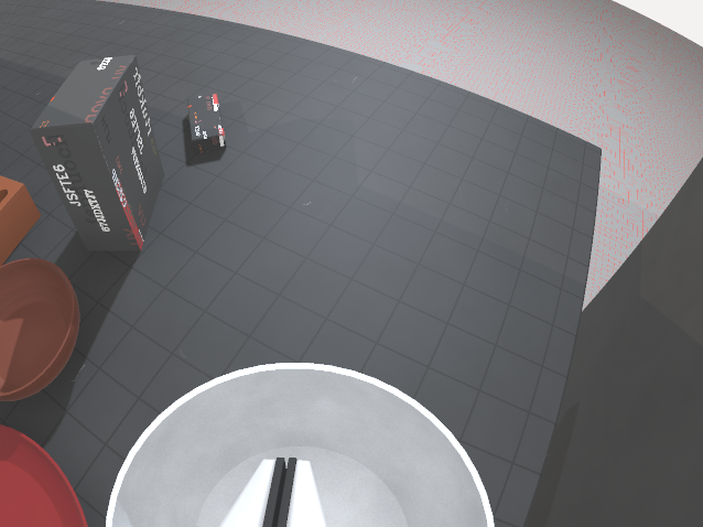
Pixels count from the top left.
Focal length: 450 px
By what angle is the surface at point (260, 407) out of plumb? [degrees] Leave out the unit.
14

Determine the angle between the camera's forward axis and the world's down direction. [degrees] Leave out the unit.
37

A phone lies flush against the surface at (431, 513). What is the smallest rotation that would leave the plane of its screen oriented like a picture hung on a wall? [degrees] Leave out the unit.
22

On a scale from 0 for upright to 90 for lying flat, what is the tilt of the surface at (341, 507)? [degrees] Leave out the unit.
90

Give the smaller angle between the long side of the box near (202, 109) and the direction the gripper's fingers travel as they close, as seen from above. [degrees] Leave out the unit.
71

